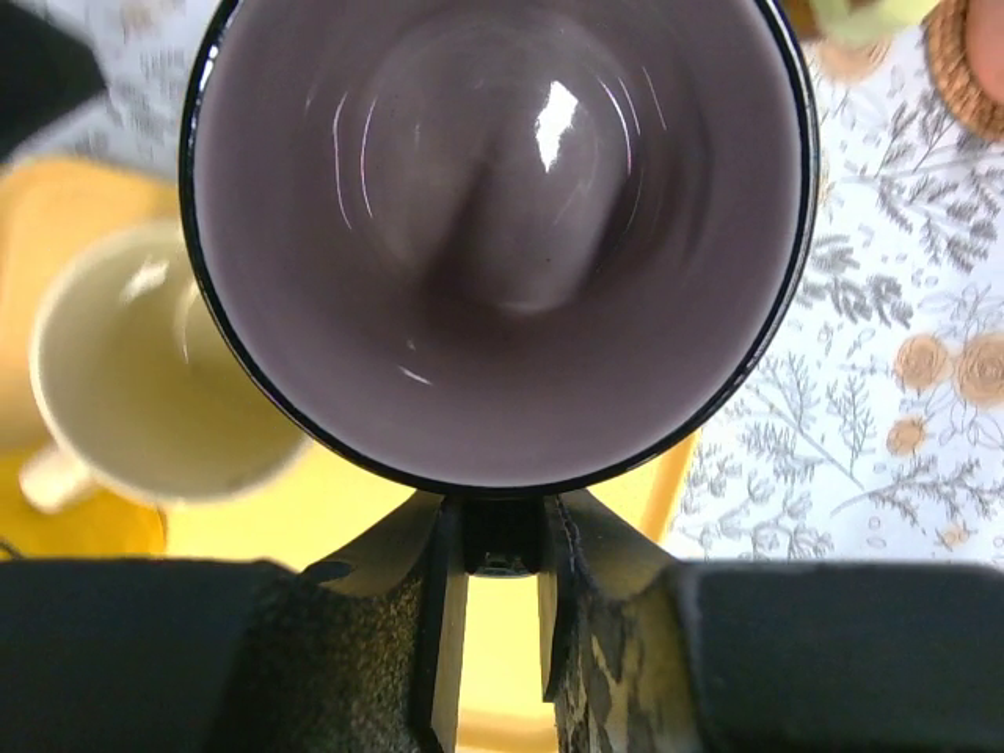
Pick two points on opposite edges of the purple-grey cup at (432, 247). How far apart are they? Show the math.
Actual span ~ 8.9 cm
Edge pixels: (189, 247), (793, 247)
Apparent span = 793 - 189 = 604 px
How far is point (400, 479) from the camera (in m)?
0.101
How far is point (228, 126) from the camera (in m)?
0.091
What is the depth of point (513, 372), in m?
0.125
